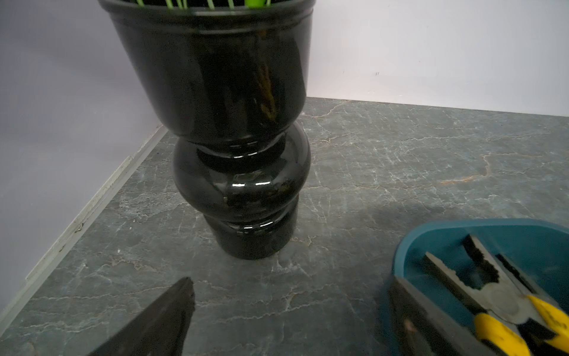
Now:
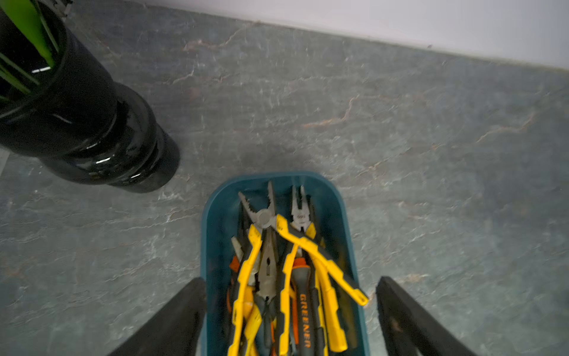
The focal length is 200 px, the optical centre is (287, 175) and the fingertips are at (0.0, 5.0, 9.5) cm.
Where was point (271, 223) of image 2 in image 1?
[529, 314]
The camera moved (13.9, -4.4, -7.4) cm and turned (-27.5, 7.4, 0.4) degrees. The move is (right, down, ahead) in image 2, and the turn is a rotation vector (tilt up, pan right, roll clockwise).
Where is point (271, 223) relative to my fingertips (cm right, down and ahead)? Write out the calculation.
Same point in image 1: (529, 314)
Lens distortion: small
With the camera's turn undone = (529, 314) rotated by (27.5, -7.4, -0.4) degrees = (444, 192)
Parallax in x = 444 − 271 = 173 px
Pixels from centre = 444 − 287 = 157 px
Depth = (focal length × move right − pixels from centre × move ahead) / parallax = (200 × 13.9 − 157 × (-7.4)) / 173 = (2780 − (-1161.8)) / 173 = 3941.8 / 173 = 22.8 cm
Right of the camera ≈ -1.8 cm
Down from the camera ≈ 5.2 cm
From the fingertips = (right, down, depth) − fingertips = (-1.8, 5.2, 22.8) − (0.0, 5.0, 9.5) = (-1.8, 0.2, 13.3) cm
Would closing now pinch that exact spot? no
